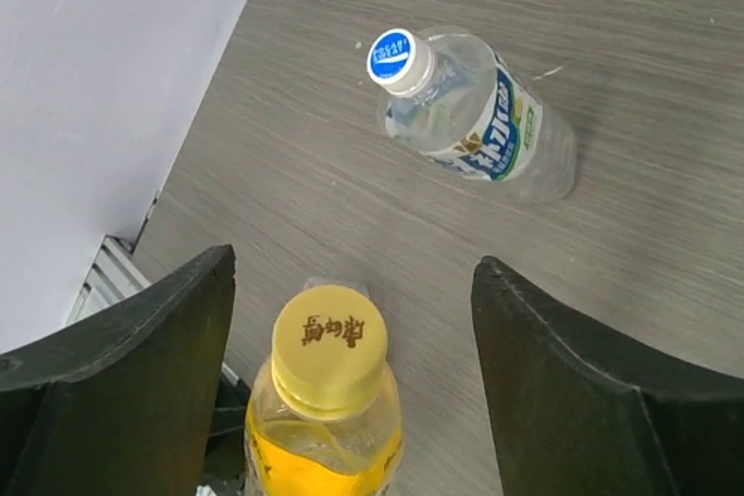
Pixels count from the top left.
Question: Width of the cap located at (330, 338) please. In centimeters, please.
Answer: I'd estimate 3.0cm.

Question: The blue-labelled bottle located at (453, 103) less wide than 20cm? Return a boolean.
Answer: True

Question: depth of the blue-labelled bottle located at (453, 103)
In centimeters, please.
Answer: It's about 30.3cm away.

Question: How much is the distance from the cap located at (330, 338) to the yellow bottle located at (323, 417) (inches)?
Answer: I get 1.0in.

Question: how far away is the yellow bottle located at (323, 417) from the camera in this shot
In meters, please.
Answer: 0.163m, roughly.

